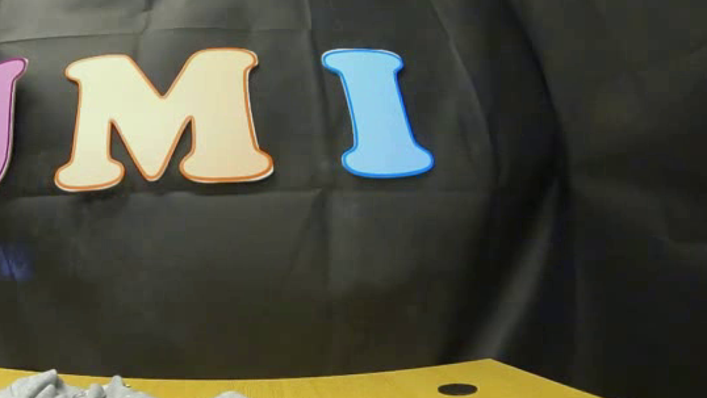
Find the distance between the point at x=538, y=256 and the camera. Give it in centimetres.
Its depth is about 78.5 centimetres.
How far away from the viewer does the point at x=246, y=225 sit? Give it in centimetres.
That's 64.9 centimetres.
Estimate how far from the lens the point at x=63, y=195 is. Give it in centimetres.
Estimated at 58.4 centimetres.
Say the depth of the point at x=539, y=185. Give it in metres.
Looks like 0.814 metres.
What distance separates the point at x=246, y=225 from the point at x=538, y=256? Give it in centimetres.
approx 56.9 centimetres
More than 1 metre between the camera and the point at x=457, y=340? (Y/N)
N
